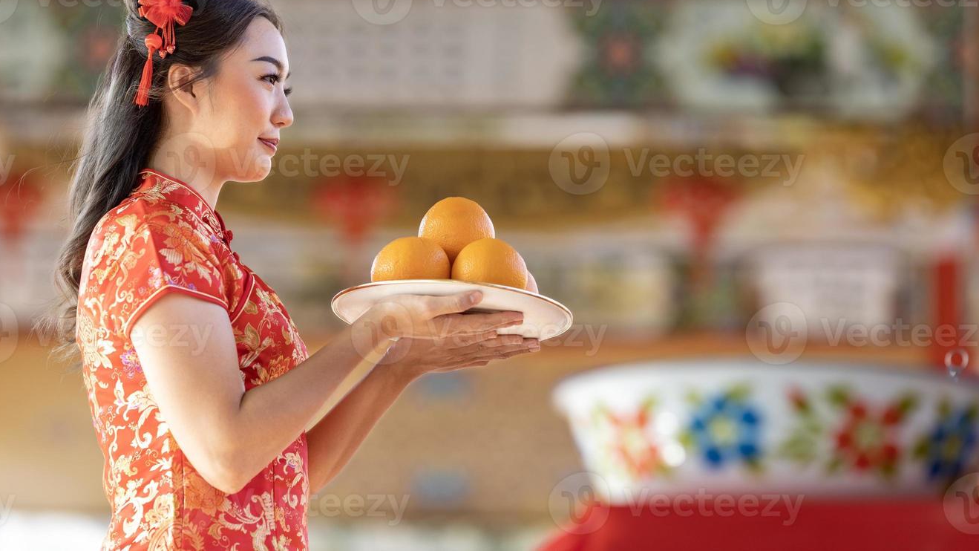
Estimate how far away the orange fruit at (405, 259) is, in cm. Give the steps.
Edge pixels: (371, 264), (450, 262)
Physical size: about 7.5 cm
Apparent size = sqrt((450 - 371)^2 + (264 - 262)^2) = 79 px
Focal length: about 4130 px
Distance = focal length * physical size / apparent size = 4130 * 7.5 / 79 = 392.1 cm
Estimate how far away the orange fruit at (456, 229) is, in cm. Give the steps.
Edge pixels: (418, 236), (477, 202)
Physical size: about 6.6 cm
Apparent size = sqrt((477 - 418)^2 + (236 - 202)^2) = 68 px
Distance = focal length * physical size / apparent size = 4130 * 6.6 / 68 = 400.9 cm
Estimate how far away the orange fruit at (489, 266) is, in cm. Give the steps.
Edge pixels: (452, 264), (528, 274)
Physical size: about 7.2 cm
Apparent size = sqrt((528 - 452)^2 + (274 - 264)^2) = 77 px
Distance = focal length * physical size / apparent size = 4130 * 7.2 / 77 = 386.2 cm
